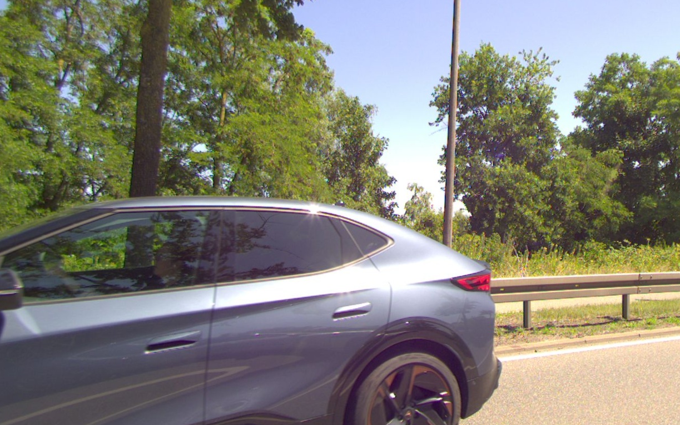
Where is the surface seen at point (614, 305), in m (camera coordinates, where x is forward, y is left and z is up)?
(8.83, -4.69, -1.53)

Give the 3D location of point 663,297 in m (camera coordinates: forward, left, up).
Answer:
(10.01, -6.33, -1.59)

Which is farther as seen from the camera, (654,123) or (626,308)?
(654,123)

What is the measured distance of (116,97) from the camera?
18508 millimetres

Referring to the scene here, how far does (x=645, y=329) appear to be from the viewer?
23.2ft

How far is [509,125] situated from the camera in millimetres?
23007

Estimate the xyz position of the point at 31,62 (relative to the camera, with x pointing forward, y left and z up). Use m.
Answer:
(17.13, 8.76, 4.13)

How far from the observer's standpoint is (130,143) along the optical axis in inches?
249

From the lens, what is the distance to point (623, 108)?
28259 mm

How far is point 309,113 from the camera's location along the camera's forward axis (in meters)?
19.6

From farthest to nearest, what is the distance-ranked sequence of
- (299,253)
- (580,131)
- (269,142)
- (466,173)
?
(580,131)
(466,173)
(269,142)
(299,253)

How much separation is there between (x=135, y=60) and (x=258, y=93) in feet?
50.8

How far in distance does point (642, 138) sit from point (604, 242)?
5894mm

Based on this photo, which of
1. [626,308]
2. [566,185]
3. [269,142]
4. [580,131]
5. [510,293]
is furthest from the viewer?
[580,131]

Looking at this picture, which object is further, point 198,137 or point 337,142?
point 337,142

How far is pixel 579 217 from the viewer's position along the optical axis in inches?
1017

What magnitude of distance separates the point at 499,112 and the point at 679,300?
1401 cm

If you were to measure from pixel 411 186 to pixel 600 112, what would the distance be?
18781 millimetres

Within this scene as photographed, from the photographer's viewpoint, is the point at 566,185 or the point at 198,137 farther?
the point at 566,185

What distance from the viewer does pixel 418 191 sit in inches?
1807

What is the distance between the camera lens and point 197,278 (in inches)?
110

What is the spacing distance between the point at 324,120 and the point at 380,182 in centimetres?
412

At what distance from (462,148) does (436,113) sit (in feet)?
7.05
